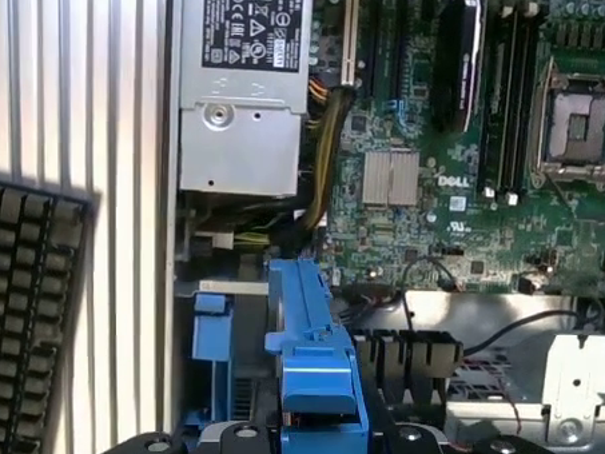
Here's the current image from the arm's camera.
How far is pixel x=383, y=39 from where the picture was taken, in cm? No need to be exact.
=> I'd estimate 42 cm.
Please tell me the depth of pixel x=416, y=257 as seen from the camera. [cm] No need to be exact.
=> Approximately 45 cm.
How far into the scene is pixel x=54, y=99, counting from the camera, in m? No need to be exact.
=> 0.43 m or so.
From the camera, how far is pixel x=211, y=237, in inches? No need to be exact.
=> It's 13 in away.
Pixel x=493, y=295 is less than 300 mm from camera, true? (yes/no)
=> no
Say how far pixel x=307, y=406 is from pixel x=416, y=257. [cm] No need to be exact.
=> 35 cm or so.
